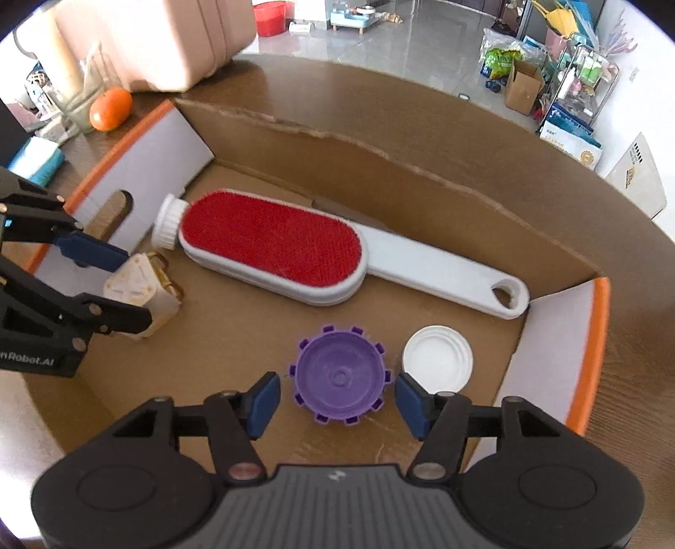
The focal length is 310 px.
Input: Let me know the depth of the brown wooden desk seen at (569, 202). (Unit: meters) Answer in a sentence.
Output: Measured from the camera, the brown wooden desk seen at (569, 202) is 0.234m away.
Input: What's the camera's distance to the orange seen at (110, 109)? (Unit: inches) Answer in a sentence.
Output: Relative to the camera, the orange seen at (110, 109) sits at a depth of 10.1in.
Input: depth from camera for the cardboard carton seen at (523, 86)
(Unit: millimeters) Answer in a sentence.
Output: In camera coordinates, the cardboard carton seen at (523, 86) has a depth of 1234mm.
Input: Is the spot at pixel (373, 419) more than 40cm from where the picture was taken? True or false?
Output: false
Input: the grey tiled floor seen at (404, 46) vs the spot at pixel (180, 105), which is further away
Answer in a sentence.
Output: Comparing the grey tiled floor seen at (404, 46) with the spot at pixel (180, 105), the object at greater depth is the grey tiled floor seen at (404, 46).
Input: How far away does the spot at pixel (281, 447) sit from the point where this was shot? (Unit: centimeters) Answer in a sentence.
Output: Along the camera's viewing axis, the spot at pixel (281, 447) is 16.9cm out.
